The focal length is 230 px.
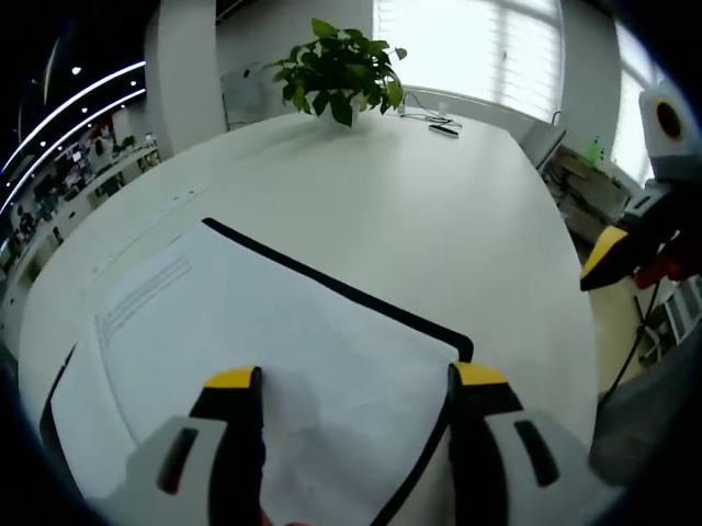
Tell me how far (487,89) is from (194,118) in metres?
2.940

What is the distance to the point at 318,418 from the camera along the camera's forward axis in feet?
0.313

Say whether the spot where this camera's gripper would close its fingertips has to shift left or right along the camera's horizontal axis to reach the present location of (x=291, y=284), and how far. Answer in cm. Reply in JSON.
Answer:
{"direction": "left", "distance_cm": 4.9}

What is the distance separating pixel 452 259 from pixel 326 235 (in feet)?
0.400

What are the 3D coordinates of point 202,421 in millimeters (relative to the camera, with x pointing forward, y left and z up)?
(50, 49, -52)

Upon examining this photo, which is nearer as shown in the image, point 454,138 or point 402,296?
point 402,296

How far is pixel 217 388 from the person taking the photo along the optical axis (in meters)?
0.073

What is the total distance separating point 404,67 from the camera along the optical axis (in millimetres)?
1520

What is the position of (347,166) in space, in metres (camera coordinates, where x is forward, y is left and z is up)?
(0.365, 0.011, 0.163)

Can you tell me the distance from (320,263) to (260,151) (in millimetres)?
424

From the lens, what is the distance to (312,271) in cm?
18.7

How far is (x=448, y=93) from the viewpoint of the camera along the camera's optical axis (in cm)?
151.3

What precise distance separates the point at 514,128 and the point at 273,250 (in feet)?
7.268

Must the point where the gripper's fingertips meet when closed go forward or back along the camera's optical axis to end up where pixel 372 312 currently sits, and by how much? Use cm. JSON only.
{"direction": "forward", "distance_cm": 2.8}

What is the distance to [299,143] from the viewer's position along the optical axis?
498 mm

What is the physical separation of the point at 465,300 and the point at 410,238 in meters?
0.083

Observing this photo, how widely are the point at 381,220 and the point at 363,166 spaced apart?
0.171 meters

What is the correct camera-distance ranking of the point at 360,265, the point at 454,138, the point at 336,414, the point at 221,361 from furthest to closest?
the point at 454,138 > the point at 360,265 > the point at 221,361 > the point at 336,414

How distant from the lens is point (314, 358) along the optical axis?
0.120m

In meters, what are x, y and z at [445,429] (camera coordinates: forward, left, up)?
(0.098, -0.052, -0.094)

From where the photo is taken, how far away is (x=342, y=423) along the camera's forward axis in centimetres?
9.3

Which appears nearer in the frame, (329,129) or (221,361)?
(221,361)

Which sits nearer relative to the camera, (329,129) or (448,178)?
(448,178)

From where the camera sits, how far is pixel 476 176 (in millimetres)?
356

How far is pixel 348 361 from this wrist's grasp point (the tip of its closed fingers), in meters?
0.009

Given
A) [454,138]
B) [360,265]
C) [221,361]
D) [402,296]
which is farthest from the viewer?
[454,138]

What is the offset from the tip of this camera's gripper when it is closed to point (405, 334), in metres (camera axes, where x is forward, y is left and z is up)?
(0.016, -0.027, 0.016)
